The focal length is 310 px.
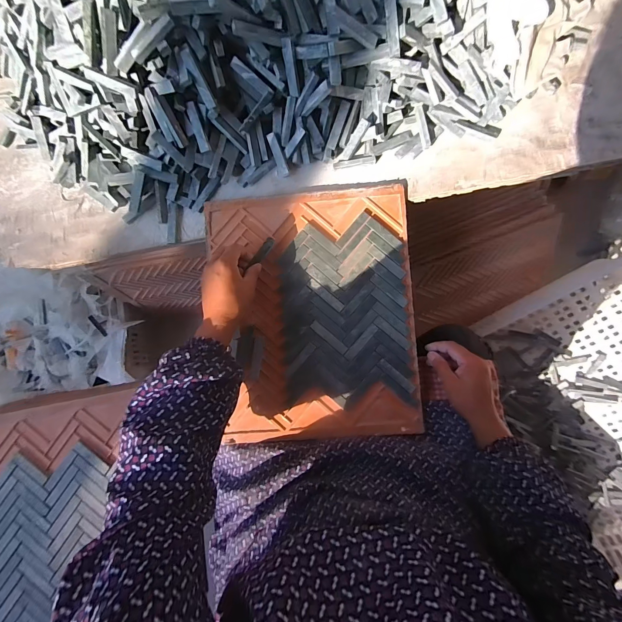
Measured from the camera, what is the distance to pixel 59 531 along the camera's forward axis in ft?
1.400

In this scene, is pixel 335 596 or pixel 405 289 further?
pixel 405 289

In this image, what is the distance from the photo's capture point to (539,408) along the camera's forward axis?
2.442 ft

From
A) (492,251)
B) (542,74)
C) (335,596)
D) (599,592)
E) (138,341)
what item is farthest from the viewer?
(138,341)

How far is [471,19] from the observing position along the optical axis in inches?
15.57

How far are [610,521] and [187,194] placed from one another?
43.97 inches

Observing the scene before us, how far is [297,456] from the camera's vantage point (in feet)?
1.416

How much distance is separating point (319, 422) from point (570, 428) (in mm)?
666

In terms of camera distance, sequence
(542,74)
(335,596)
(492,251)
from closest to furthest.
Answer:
1. (335,596)
2. (542,74)
3. (492,251)

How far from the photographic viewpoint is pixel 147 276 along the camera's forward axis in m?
0.701

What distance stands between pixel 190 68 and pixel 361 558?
1.797 feet

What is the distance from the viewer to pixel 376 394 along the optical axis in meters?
0.444

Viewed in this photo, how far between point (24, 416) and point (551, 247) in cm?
106.0

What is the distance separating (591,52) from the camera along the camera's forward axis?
1.478ft

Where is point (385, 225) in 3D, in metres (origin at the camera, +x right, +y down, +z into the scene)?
(0.107, -0.123, 0.450)

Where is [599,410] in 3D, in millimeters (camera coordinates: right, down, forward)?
(650, 225, 705)

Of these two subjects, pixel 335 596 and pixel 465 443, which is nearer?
pixel 335 596

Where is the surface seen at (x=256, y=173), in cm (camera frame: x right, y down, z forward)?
(-8.2, -20.8, 47.3)

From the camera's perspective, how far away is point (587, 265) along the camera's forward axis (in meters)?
0.673

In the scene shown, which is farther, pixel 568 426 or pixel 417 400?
pixel 568 426

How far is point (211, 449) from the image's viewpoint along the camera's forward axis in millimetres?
379

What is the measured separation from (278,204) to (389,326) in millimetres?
242

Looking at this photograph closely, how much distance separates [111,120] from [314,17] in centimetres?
28.9
